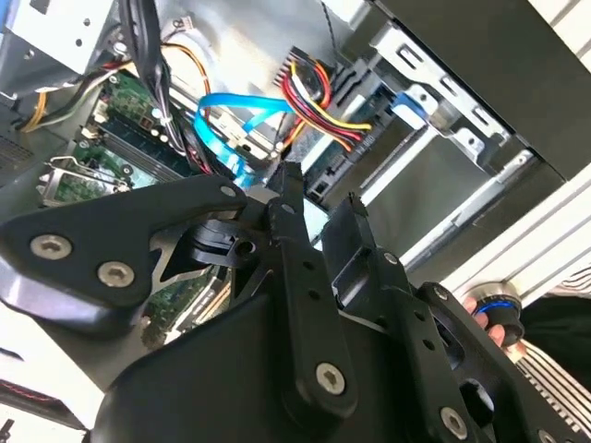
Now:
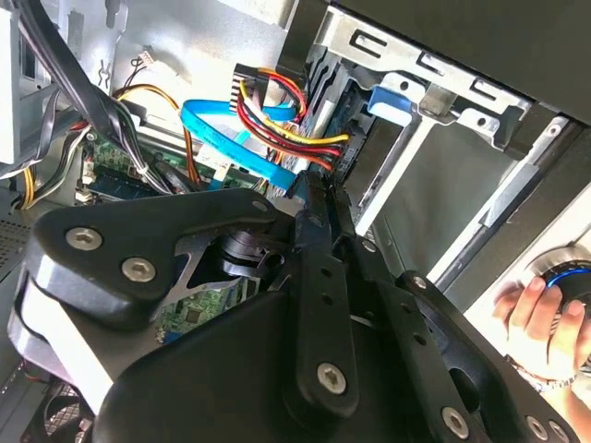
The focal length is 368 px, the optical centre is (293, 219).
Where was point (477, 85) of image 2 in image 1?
[477, 110]
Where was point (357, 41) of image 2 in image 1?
[402, 52]
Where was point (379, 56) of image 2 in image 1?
[414, 68]
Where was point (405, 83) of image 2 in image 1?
[424, 96]
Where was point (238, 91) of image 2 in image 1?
[288, 69]
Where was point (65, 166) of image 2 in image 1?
[77, 102]
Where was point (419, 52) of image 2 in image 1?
[443, 73]
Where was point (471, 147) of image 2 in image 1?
[451, 168]
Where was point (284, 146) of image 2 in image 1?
[317, 122]
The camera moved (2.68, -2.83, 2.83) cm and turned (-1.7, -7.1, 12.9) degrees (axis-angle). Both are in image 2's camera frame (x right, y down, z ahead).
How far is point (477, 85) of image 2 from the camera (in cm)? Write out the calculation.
Same point in image 1: (477, 110)
Lens distortion: small
With the camera's turn undone = (477, 110) rotated by (1.7, 7.1, -12.9) degrees = (507, 43)
Disparity in y = 43 - 85 = -42 px
Pixels from centre = 43 - 219 = -176 px
Depth = (focal length × move down - pixels from centre × move ahead) / disparity = (368 × (-2.83) - (-176) × 2.83) / (-42) = (-1041.44 - (-498.08)) / (-42) = -543.36 / (-42) = 12.9 cm
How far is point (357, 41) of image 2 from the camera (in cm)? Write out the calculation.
Same point in image 1: (402, 52)
Lens distortion: small
With the camera's turn undone = (402, 52) rotated by (1.7, 7.1, -12.9) degrees = (411, 5)
Disparity in x = 411 - 357 = 54 px
Pixels from centre = 411 - 293 = 118 px
Depth = (focal length × move right - pixels from centre × move ahead) / disparity = (368 × 2.68 - 118 × 2.83) / 54 = (986.24 - 333.94) / 54 = 652.3 / 54 = 12.1 cm
